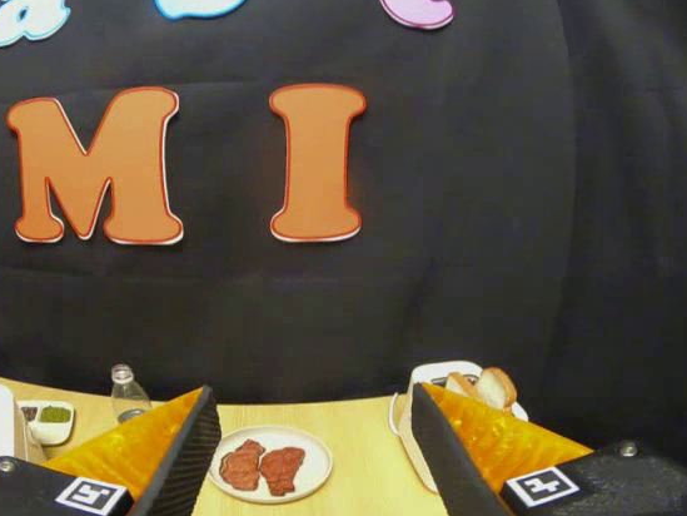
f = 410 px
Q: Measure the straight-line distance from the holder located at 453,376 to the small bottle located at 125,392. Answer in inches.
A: 18.2 in
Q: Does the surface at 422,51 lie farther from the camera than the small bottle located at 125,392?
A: yes
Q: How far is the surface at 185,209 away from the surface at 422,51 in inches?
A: 21.1 in
